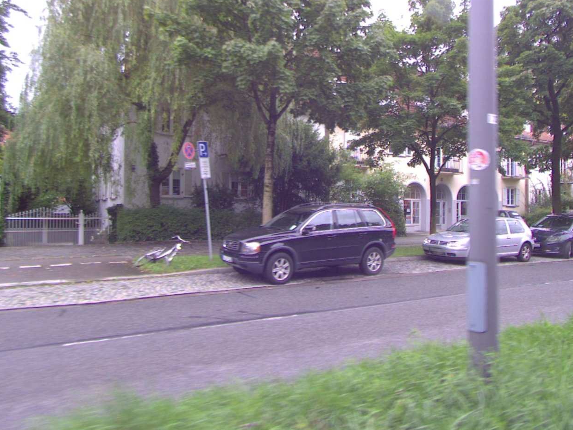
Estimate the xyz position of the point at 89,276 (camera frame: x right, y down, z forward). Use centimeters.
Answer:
(-435, 129, 1013)

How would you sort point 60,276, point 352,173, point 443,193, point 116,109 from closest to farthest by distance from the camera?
point 60,276 < point 116,109 < point 352,173 < point 443,193

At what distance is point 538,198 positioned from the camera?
120 feet

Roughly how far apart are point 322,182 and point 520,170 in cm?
2250

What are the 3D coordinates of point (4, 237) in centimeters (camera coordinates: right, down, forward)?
(-1197, 89, 1954)

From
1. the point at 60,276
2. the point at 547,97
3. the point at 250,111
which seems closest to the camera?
the point at 60,276

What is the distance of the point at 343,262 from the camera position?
529 inches

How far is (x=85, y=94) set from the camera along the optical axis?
1446 cm

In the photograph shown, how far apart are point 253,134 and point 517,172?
27515mm

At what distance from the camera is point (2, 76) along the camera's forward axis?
2102cm

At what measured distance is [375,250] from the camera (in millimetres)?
11919

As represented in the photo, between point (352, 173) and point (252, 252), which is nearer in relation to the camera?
point (252, 252)

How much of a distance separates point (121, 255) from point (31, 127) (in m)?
6.04

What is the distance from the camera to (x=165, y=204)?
1916 centimetres

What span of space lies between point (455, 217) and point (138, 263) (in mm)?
27634

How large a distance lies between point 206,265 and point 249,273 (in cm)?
119

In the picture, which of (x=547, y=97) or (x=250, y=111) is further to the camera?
(x=547, y=97)

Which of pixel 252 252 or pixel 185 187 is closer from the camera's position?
pixel 252 252

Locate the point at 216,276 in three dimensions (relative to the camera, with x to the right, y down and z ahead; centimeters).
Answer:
(-160, 135, 1053)

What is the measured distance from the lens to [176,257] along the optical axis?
12.1 metres

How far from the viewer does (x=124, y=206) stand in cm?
1881

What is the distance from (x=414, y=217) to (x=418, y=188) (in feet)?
6.56

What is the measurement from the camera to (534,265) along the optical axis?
12.8 metres
